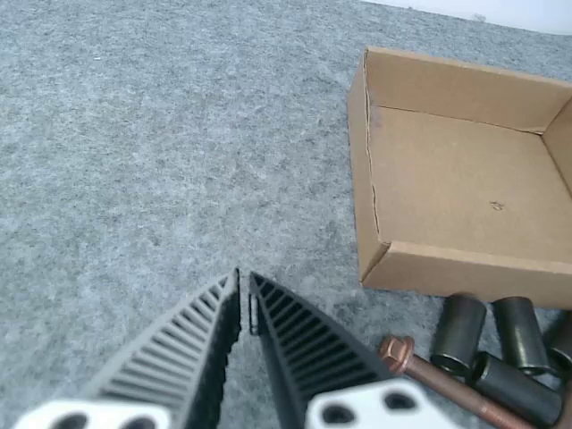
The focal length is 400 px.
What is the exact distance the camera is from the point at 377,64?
27.4 centimetres

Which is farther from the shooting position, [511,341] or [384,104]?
[384,104]

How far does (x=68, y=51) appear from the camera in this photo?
0.932ft

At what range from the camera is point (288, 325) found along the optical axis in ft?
0.34

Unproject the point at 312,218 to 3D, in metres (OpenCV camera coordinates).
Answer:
(0.016, 0.000, 0.234)

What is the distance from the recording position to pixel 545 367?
0.602 ft

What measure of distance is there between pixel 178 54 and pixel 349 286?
0.691 ft

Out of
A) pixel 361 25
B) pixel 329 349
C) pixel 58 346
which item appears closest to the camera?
pixel 329 349

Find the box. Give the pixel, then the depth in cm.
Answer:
[465,188], 26.9 cm

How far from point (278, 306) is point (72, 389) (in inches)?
4.41

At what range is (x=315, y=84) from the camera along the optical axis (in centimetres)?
30.3

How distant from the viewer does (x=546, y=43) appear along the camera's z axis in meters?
0.39

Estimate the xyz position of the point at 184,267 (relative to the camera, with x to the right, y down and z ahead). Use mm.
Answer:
(-51, 25, 206)

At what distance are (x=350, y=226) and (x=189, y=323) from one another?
14.8 centimetres

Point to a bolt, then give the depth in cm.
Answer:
(429, 376), 18.1 cm

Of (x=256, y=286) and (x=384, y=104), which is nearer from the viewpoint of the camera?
(x=256, y=286)

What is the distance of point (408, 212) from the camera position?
253 millimetres

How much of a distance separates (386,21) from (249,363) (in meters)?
0.32

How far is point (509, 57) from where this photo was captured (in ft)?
1.20
